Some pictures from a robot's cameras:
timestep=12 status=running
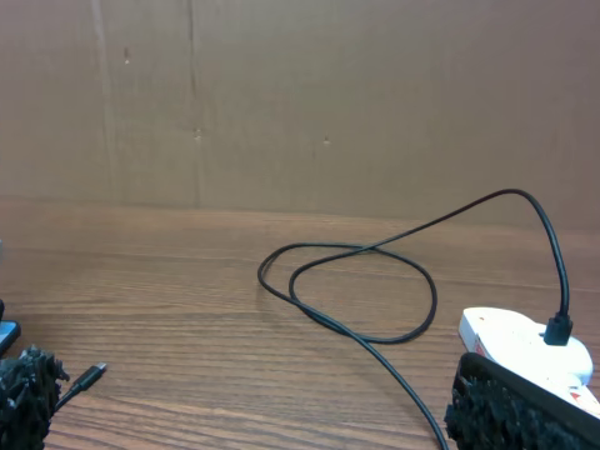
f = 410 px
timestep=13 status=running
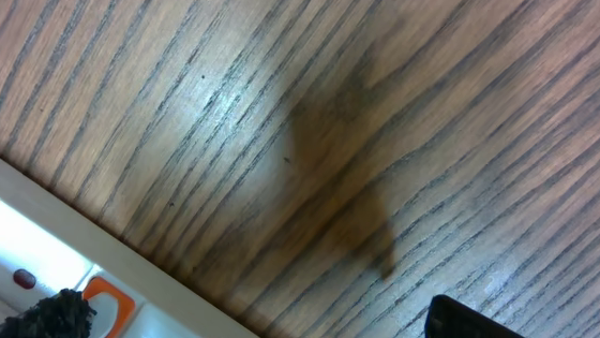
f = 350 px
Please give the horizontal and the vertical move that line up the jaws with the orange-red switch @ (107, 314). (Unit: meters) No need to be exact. Left by 0.05 m; down by 0.01 m
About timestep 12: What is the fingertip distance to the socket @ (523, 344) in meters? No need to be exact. About 0.29 m
